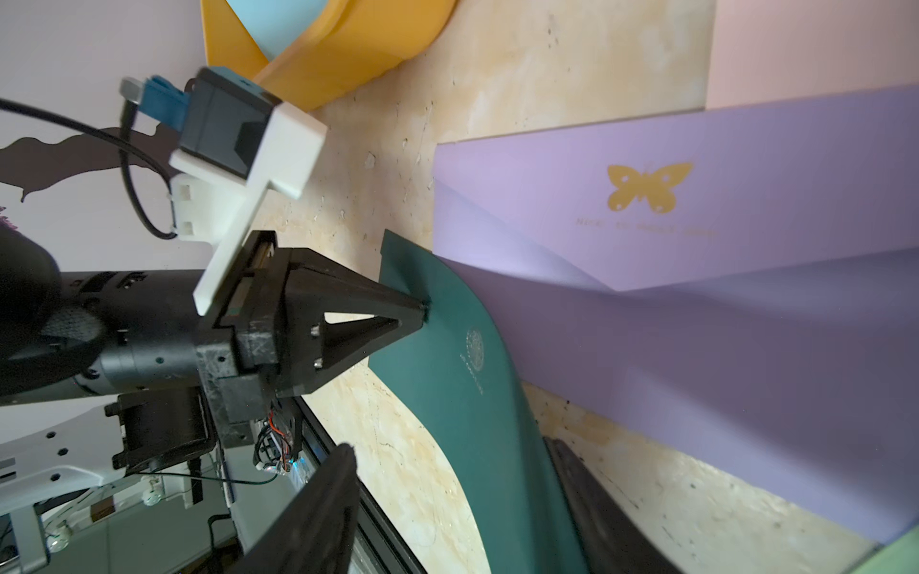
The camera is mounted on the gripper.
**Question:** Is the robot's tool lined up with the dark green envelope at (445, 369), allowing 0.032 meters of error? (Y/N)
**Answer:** N

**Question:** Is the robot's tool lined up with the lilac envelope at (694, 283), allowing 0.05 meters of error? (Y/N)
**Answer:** N

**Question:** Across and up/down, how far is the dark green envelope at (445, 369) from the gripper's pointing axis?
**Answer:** left 0.003 meters; down 0.052 meters

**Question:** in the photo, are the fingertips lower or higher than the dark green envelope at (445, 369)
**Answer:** lower

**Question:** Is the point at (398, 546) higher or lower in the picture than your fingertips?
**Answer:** lower

